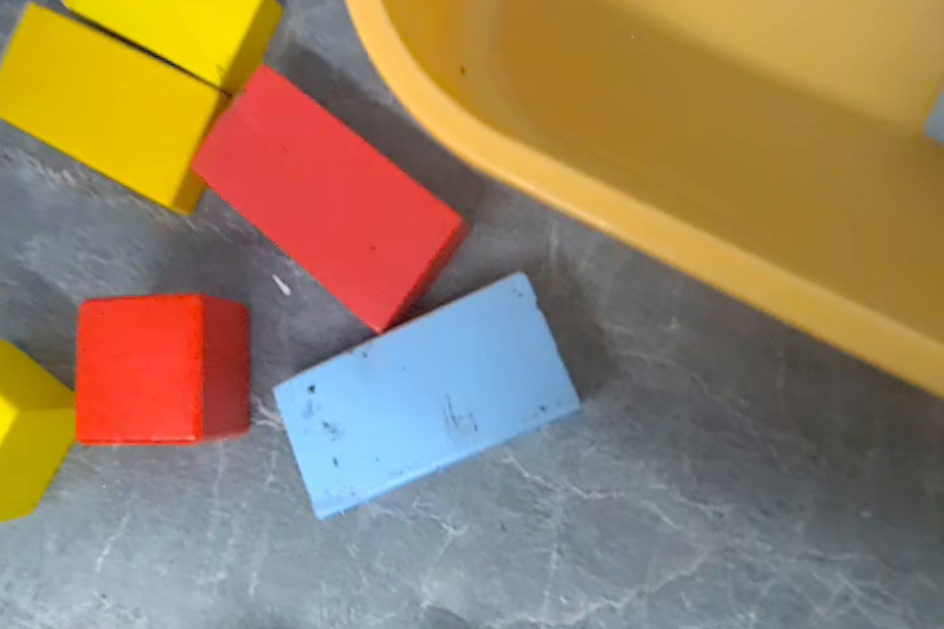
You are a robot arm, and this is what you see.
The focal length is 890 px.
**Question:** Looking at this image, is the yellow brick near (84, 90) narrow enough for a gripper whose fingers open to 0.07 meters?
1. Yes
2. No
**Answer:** 1. Yes

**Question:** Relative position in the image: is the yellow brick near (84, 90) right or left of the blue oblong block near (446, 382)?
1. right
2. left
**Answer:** 2. left

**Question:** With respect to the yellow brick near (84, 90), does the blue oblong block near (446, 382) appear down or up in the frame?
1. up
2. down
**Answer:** 2. down

